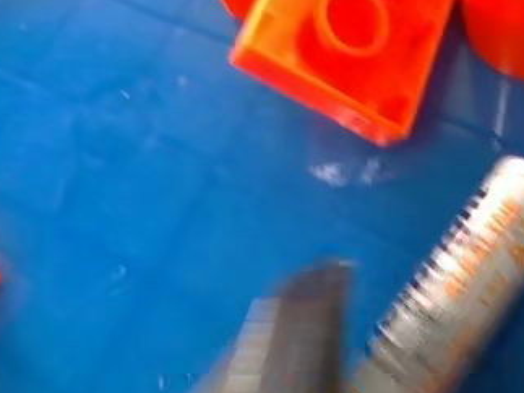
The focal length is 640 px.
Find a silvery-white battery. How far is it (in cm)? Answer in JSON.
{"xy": [446, 315], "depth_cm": 10.2}
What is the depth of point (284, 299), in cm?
8.6
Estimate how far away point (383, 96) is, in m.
0.11
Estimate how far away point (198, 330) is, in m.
0.13
